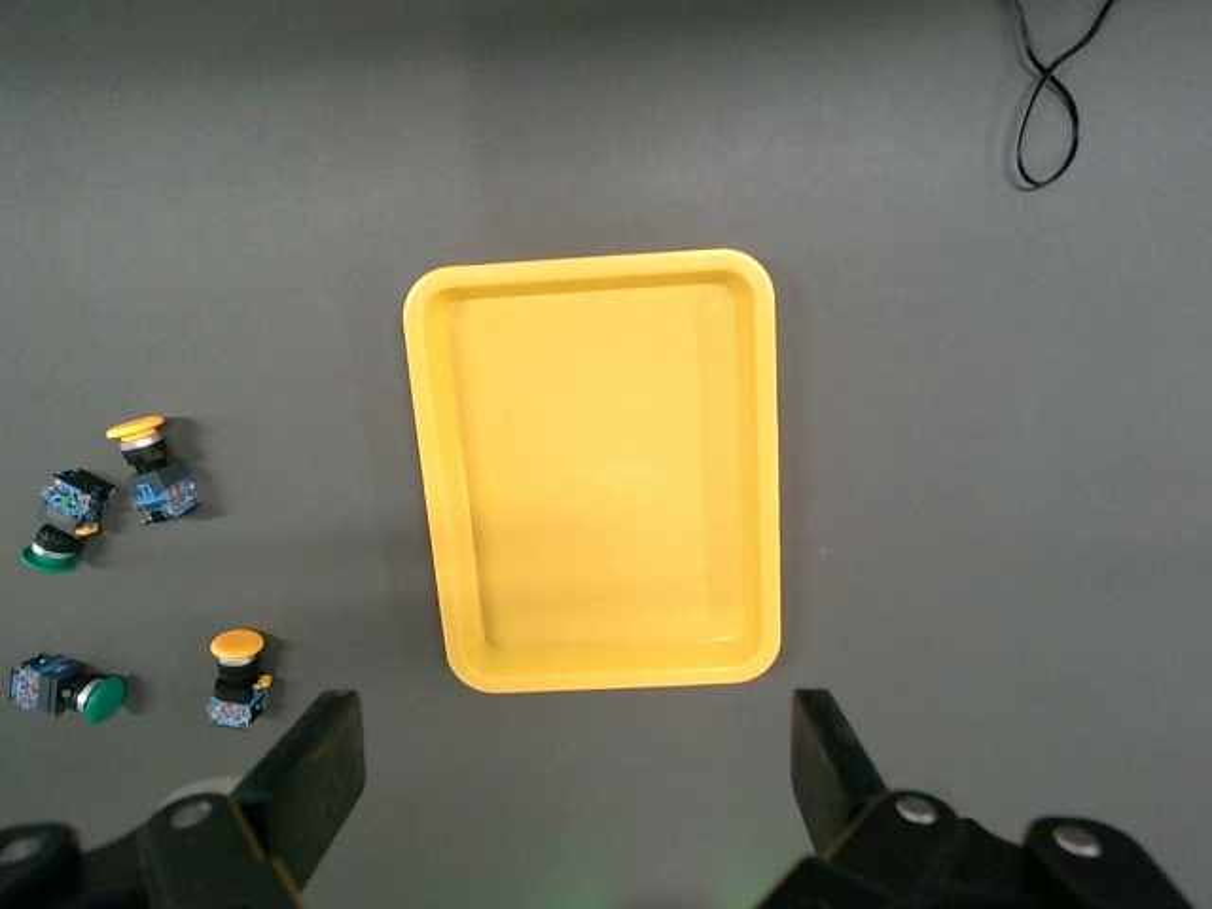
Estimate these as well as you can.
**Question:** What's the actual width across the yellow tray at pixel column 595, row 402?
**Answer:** around 10.4 in

